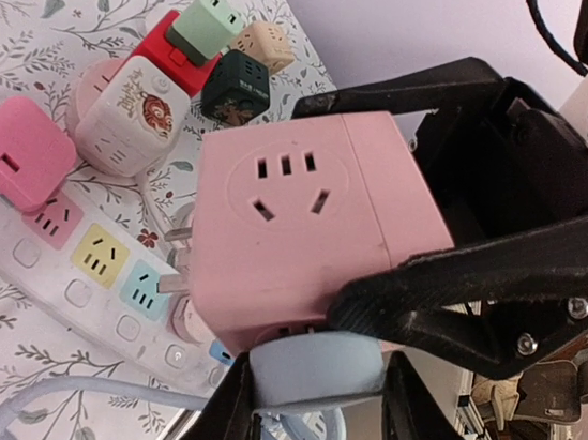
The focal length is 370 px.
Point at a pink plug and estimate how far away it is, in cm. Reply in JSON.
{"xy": [28, 156], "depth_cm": 17.3}
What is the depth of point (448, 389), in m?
0.638
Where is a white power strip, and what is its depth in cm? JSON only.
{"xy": [66, 255], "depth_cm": 19.1}
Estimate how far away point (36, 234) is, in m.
0.178
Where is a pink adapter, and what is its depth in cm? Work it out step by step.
Pixel: (314, 205)
Endpoints: (190, 254), (422, 177)
Size in pixels = √((422 - 190)² + (254 - 177)²) = 244 px
Actual size ≈ 5.8 cm
Distance from the camera = focal length · actual size / size in pixels = 370 · 5.8 / 244 = 8.8 cm
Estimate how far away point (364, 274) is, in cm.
7.1
